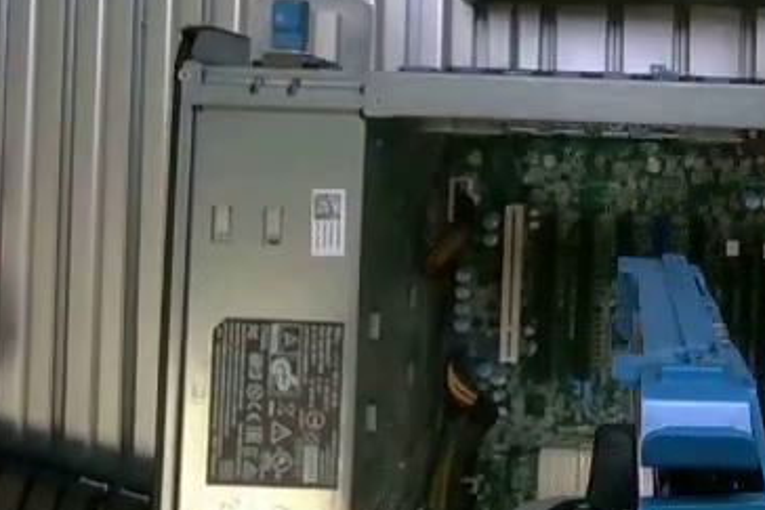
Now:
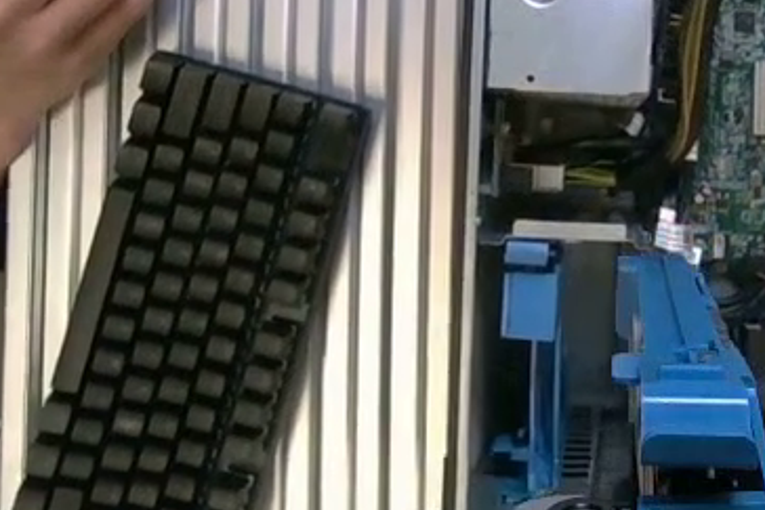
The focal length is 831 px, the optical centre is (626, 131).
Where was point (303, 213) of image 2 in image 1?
out of view
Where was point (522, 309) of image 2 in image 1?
out of view
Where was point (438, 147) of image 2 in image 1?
out of view
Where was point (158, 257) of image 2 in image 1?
out of view
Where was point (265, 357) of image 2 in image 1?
out of view
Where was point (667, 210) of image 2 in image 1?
out of view
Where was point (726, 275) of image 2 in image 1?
out of view
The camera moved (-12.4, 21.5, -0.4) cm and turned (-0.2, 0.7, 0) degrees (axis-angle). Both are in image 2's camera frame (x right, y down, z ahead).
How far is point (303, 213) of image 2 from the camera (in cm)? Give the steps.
In image 1: out of view, so can't triangulate
Depth ≈ 44.5 cm
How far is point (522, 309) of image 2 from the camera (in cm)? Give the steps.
In image 1: out of view, so can't triangulate
Depth ≈ 32.7 cm
